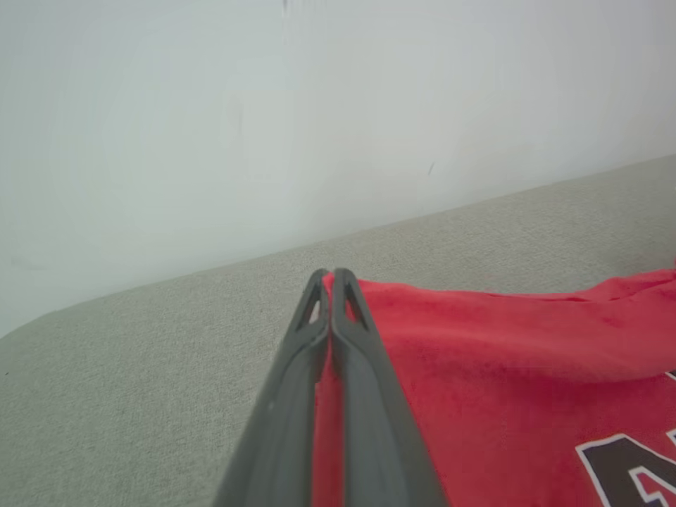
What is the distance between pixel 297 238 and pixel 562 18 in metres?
0.48

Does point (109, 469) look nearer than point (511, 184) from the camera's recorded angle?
Yes

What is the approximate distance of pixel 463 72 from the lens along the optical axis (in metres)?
0.46

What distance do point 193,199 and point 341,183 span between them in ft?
0.66

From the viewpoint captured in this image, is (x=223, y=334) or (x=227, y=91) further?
(x=227, y=91)

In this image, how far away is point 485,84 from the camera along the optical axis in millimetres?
478

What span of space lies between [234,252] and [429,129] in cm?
32.7

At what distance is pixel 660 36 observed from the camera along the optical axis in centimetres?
52.7

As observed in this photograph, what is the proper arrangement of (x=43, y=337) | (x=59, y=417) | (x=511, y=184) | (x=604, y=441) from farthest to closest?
1. (x=511, y=184)
2. (x=43, y=337)
3. (x=59, y=417)
4. (x=604, y=441)

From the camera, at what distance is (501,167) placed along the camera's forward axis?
0.56m

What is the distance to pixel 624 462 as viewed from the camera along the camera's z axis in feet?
0.54

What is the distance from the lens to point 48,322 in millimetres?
345

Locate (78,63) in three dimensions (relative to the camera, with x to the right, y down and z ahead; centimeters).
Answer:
(-26.9, -19.8, 33.0)

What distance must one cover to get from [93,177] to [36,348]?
197mm

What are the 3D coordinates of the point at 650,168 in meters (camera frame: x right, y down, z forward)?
(0.425, -0.115, 0.465)

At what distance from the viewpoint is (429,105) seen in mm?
469

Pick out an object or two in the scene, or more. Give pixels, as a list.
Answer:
- red cloth (510, 367)

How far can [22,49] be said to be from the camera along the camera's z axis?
1.015 feet
